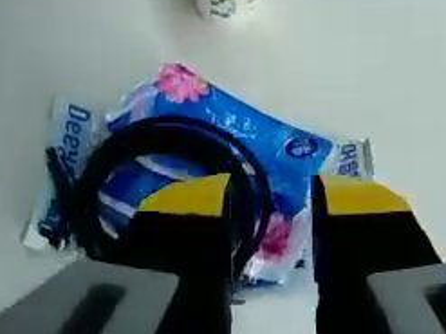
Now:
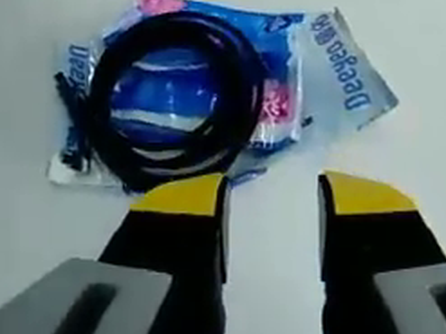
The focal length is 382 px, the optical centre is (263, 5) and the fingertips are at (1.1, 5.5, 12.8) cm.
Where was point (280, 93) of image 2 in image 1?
[281, 230]
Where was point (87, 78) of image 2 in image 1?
[80, 154]
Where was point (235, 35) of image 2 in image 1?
[248, 160]
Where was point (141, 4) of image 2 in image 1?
[160, 80]
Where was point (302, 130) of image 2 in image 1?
[292, 272]
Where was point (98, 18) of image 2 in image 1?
[110, 75]
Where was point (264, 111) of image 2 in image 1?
[261, 243]
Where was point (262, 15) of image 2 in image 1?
[288, 127]
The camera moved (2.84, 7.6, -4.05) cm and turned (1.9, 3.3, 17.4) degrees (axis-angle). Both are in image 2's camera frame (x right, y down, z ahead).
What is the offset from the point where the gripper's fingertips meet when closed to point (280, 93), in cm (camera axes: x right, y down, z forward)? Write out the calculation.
In image 1: (281, 230)
Lens distortion: too large to triangulate
Depth by eye: about 22.0 cm
Right of the camera = (x - centre x) * depth / focal length = (280 - 263) * 22.0 / 382 = 1.0 cm
Down from the camera = (y - centre y) * depth / focal length = (93 - 5) * 22.0 / 382 = 5.1 cm
From the fingertips = (right, down, depth) - fingertips = (1.0, 5.1, 22.0) - (1.1, 5.5, 12.8) = (-0.1, -0.4, 9.2) cm
Is that point where the fingertips would close? no
